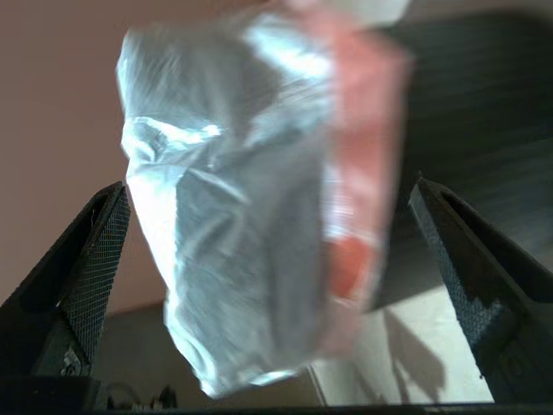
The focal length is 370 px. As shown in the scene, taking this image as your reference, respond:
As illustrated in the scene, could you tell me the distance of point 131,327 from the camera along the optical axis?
802mm

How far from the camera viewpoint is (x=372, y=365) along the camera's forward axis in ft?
2.37

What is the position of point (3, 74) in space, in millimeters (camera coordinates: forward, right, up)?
(608, -482, 236)

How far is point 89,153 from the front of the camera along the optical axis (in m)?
0.68

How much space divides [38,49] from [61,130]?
143 millimetres

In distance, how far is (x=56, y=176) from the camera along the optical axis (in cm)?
67.6

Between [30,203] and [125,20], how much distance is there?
1.277 ft

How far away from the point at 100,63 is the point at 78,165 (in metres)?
0.20

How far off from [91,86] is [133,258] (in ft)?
1.16

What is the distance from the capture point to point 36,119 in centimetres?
64.1

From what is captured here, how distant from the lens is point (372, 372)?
73.1 cm

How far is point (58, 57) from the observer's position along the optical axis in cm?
62.7

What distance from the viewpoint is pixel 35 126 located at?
0.64 meters

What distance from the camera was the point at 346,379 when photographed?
0.91 metres

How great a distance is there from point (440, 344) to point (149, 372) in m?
0.56

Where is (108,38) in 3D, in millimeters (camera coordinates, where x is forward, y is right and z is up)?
(642, -306, 305)

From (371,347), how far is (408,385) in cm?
11.4

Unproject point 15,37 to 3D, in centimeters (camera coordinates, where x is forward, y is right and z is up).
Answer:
(60.0, -45.3, 29.5)
